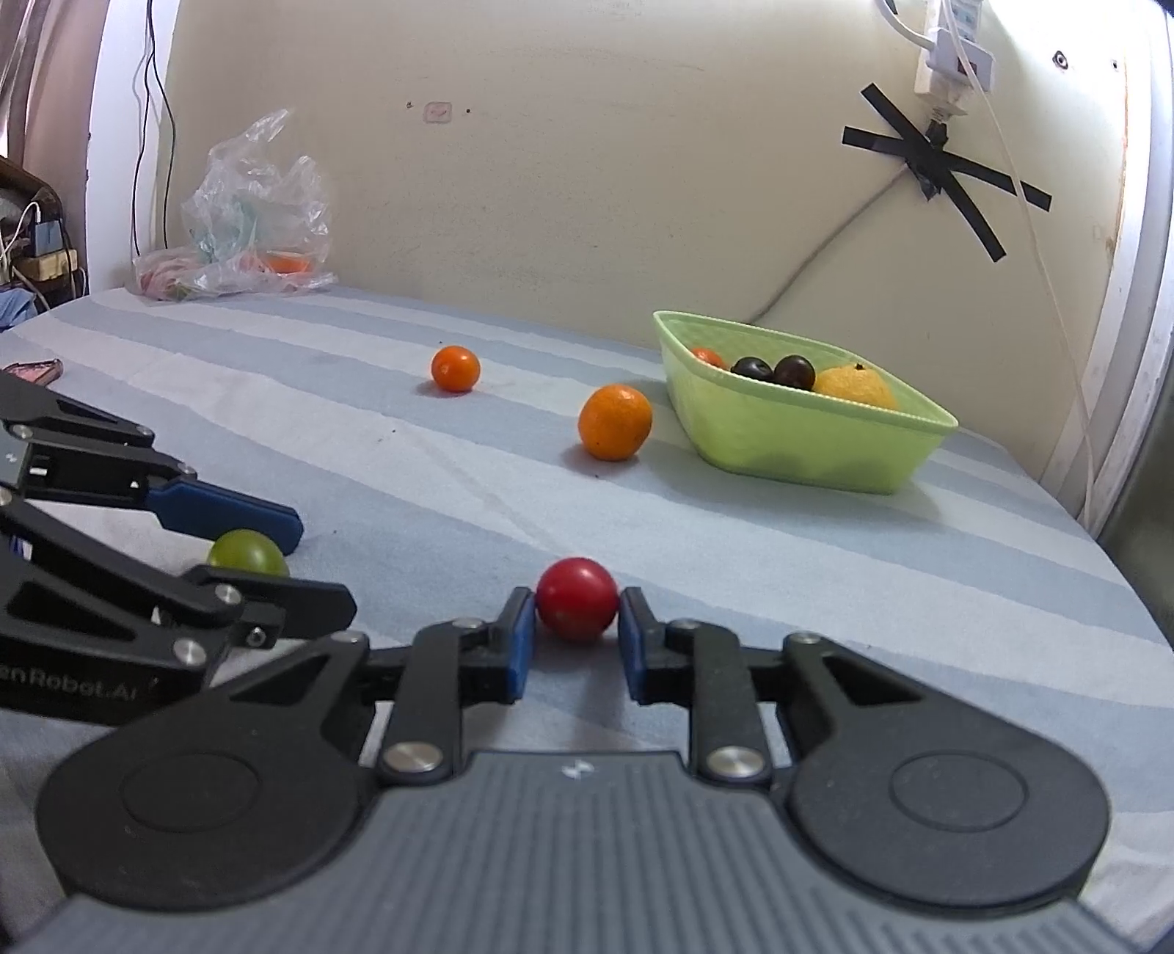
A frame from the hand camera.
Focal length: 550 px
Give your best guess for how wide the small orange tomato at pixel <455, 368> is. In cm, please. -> 3.0cm
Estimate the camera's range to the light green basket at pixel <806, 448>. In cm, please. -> 25.6cm
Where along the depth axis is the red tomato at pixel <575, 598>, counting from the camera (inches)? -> 5.7in
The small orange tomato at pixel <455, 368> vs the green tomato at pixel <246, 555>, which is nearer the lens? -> the green tomato
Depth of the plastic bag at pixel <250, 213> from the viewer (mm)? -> 524mm
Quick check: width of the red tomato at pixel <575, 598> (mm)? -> 24mm
